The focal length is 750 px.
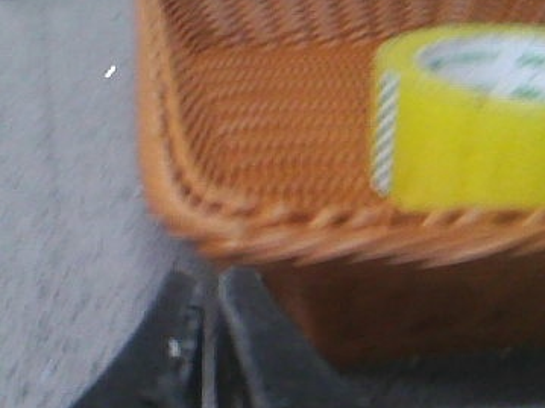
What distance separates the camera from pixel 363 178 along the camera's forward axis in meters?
0.322

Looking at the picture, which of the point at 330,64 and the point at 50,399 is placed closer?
the point at 50,399

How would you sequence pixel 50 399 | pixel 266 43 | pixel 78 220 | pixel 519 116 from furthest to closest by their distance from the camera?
pixel 266 43, pixel 78 220, pixel 519 116, pixel 50 399

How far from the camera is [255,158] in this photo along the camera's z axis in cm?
33.6

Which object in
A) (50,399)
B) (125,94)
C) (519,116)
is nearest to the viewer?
(50,399)

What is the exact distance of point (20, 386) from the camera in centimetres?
8.0

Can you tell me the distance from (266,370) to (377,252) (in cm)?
9.4

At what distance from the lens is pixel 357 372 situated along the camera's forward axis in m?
0.104

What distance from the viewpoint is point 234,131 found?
1.179 ft

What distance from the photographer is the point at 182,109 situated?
250 millimetres

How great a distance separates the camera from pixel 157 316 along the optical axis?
10.0 centimetres

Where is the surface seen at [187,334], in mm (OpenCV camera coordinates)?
(-11, 16, 95)

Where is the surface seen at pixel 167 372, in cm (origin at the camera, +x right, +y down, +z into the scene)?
(-1.2, 1.9, 8.4)

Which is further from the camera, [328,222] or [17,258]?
[17,258]

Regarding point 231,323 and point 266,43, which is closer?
point 231,323

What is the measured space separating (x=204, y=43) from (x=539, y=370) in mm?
291

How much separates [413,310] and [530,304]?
3.2 centimetres

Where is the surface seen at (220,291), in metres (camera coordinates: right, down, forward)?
(-0.007, 0.012, 0.106)

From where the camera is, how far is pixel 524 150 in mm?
246

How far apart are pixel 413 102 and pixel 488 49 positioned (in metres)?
0.078

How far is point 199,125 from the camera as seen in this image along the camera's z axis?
1.026 feet

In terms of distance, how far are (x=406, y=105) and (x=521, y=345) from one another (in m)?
0.087

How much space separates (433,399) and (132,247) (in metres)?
0.212
